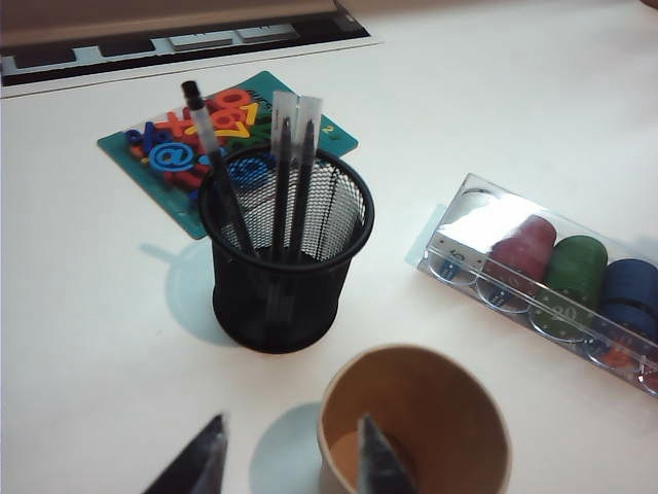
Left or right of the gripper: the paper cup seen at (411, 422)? Right.
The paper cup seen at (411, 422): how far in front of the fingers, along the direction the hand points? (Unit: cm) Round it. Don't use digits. Ten centimetres.
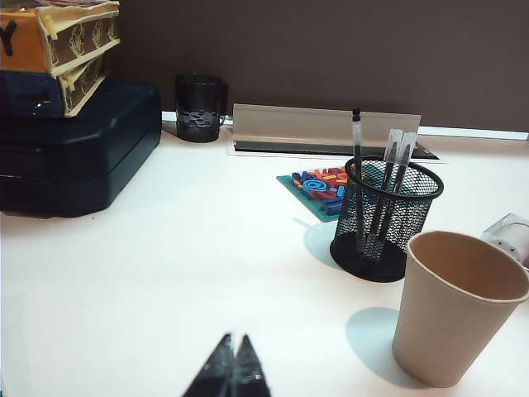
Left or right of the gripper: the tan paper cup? Right.
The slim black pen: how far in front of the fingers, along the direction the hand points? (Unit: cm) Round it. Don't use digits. Twenty-eight centimetres.
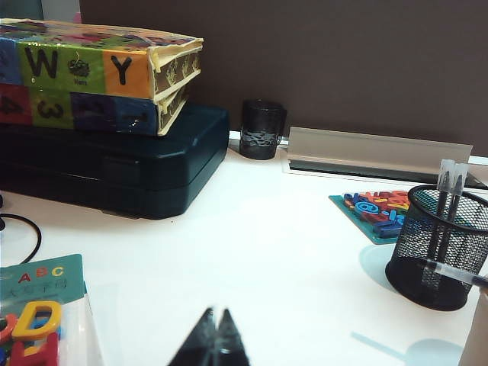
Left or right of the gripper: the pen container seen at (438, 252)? Right.
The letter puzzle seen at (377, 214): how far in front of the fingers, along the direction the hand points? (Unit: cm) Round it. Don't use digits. Thirty-four centimetres.
